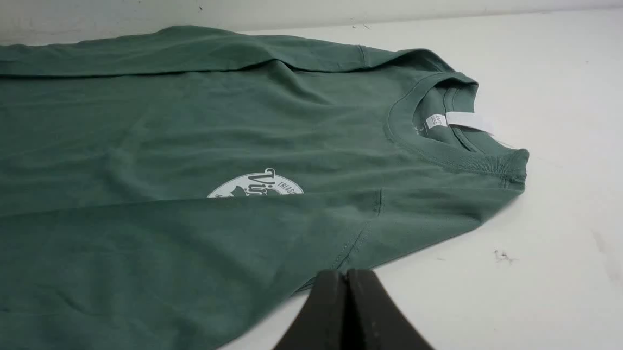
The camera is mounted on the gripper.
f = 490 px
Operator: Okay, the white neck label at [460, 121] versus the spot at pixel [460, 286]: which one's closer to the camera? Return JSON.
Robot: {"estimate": "spot at pixel [460, 286]"}
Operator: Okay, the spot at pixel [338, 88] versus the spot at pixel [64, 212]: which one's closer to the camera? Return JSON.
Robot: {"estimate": "spot at pixel [64, 212]"}
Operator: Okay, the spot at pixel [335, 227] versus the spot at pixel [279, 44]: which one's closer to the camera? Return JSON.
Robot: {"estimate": "spot at pixel [335, 227]"}
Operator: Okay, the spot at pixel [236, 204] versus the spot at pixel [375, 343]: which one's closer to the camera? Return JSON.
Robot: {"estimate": "spot at pixel [375, 343]"}
